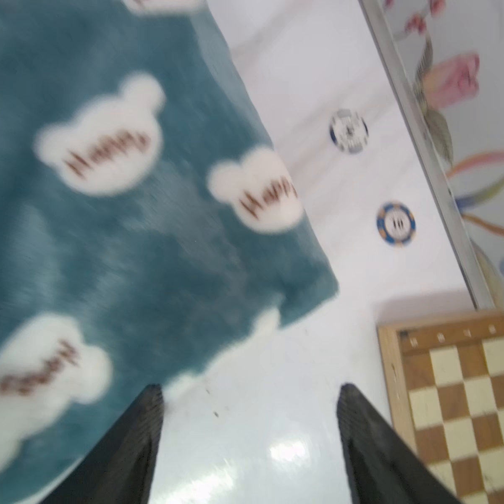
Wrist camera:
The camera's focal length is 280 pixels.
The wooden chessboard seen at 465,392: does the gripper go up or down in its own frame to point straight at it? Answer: down
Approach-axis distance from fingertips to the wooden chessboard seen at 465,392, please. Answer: 9.3 cm
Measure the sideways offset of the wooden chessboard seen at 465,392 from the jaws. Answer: 17.6 cm to the right
